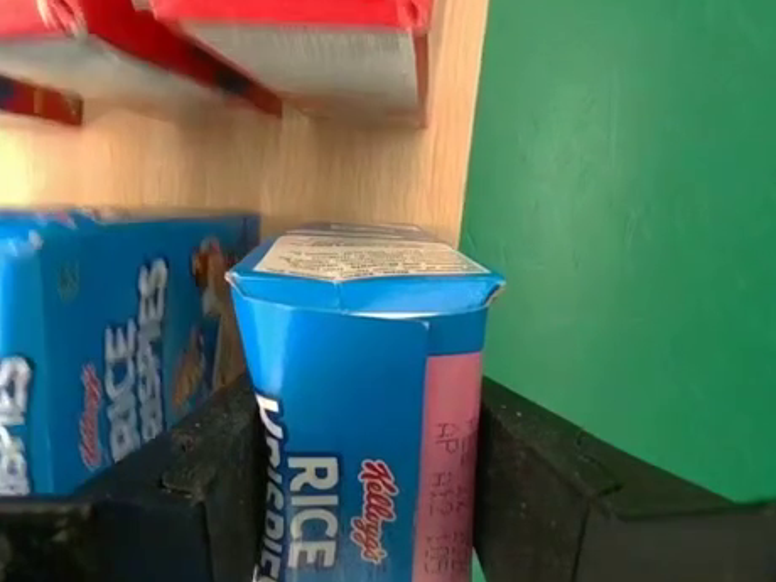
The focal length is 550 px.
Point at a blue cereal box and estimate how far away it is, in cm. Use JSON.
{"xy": [361, 299], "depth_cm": 8.0}
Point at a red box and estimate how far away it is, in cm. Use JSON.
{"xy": [324, 37], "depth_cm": 8.5}
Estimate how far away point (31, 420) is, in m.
0.096
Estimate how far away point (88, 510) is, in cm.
3.5
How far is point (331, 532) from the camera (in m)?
0.082
